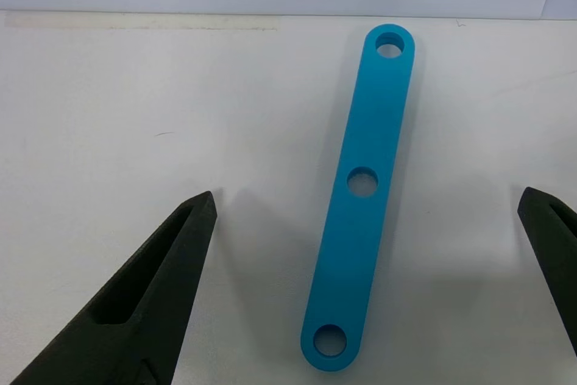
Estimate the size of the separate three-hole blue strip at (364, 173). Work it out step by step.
Actual size ≈ 12.3 cm
Edges: (324, 370), (395, 25)
Apparent size = sqrt((395 - 324)^2 + (370 - 25)^2) = 352 px
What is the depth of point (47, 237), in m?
0.14
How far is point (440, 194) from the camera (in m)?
0.14
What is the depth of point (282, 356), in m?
0.13
